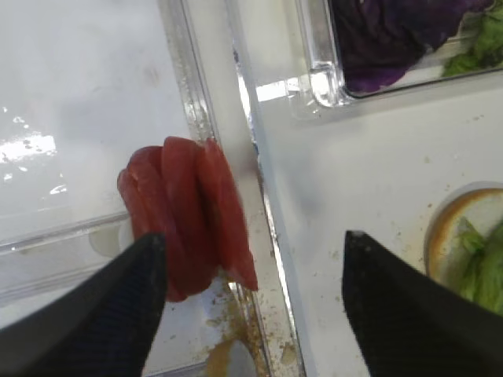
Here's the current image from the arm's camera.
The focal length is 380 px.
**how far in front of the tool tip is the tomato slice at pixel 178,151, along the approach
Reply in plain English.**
Along the gripper's pointing direction, the tomato slice at pixel 178,151 lies ahead of the fingertips by 3.4 in.

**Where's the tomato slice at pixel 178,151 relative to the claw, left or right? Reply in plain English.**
Measured against the claw, the tomato slice at pixel 178,151 lies left.

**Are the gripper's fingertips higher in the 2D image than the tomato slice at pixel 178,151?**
No.

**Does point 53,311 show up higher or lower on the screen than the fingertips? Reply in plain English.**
In the photo, point 53,311 appears lower than the fingertips.

